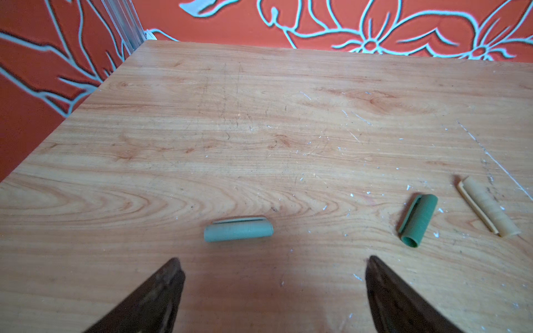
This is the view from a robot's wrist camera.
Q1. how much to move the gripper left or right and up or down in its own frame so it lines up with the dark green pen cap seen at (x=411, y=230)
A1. The alignment correction needed for the dark green pen cap seen at (x=411, y=230) in the tool frame is 12.6 cm right and 3.8 cm down.

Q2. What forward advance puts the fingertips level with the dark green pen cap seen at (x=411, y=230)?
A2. The fingertips would come level with the dark green pen cap seen at (x=411, y=230) after a forward move of 5.9 cm.

